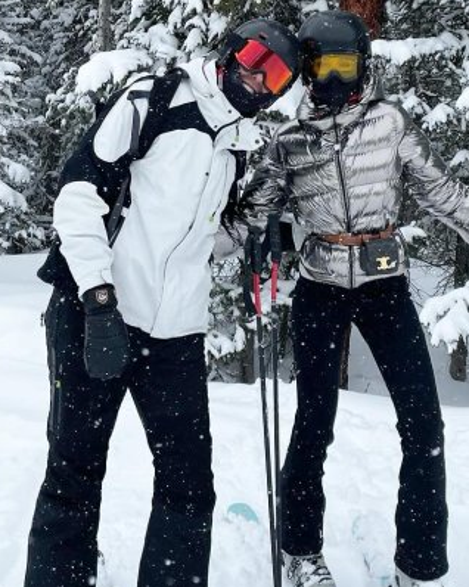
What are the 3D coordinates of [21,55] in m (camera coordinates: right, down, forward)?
(-5.44, -6.07, 23.69)

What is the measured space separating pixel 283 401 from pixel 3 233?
56.9 feet

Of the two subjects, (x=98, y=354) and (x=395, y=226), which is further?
(x=395, y=226)

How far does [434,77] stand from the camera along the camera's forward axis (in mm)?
11677

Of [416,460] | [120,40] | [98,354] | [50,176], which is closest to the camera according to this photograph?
[98,354]

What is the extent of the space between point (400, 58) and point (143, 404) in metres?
6.77

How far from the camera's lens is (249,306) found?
4307 mm

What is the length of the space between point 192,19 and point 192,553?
754cm

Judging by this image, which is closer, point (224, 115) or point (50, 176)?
point (224, 115)

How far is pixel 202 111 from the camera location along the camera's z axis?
11.8 feet

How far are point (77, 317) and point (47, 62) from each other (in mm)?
22560

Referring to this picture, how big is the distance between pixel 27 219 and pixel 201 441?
18.9 meters

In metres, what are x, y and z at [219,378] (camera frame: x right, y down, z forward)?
(-0.20, 1.13, 13.16)

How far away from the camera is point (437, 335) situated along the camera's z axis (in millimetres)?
9675

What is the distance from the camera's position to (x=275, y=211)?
4156mm

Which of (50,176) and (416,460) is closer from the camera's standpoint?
(416,460)

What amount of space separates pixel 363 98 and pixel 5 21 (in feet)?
71.8

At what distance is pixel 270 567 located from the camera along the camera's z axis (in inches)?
189

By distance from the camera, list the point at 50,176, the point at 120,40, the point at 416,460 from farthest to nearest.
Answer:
the point at 50,176 → the point at 120,40 → the point at 416,460

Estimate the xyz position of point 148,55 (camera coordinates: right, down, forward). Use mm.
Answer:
(-1063, -2912, 11297)

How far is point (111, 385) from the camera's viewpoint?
3726 millimetres

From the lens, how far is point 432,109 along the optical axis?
35.2 ft

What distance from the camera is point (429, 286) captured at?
2095 centimetres
